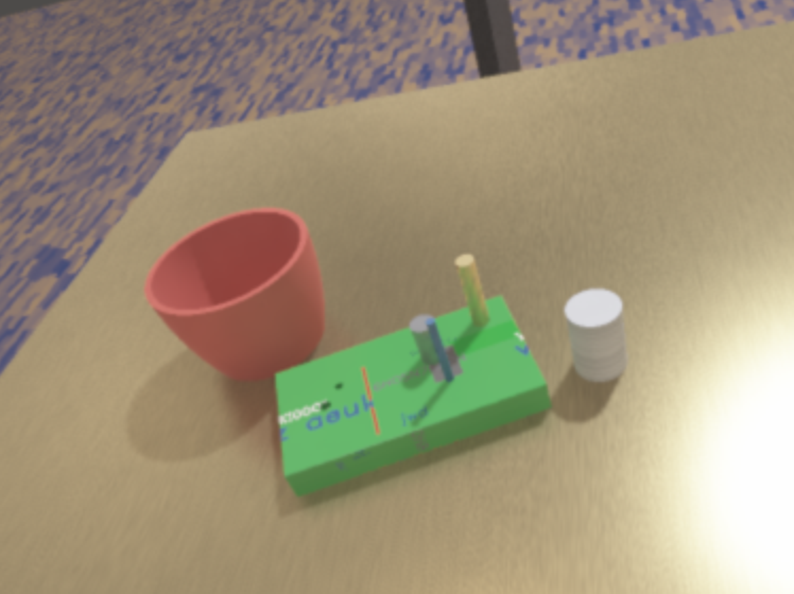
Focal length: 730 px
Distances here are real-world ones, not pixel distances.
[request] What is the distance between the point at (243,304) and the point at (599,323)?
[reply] 7.7 inches
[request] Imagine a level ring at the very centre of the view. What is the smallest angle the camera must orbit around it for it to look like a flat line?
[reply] 36 degrees
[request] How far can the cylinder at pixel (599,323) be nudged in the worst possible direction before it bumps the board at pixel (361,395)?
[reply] 0.8 inches
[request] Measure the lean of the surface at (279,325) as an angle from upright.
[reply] 10 degrees
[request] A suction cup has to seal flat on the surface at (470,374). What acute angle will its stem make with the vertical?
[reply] 0 degrees
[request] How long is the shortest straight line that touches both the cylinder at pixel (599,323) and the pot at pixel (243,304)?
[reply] 6.2 inches
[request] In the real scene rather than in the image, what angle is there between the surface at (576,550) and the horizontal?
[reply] 0 degrees
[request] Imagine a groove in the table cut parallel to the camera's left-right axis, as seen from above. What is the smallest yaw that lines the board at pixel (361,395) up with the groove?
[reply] 11 degrees
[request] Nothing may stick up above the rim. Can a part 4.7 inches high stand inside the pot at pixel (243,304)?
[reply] nope
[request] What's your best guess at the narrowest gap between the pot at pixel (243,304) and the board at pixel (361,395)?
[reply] 0.6 inches
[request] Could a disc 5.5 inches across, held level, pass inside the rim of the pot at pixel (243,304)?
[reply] nope
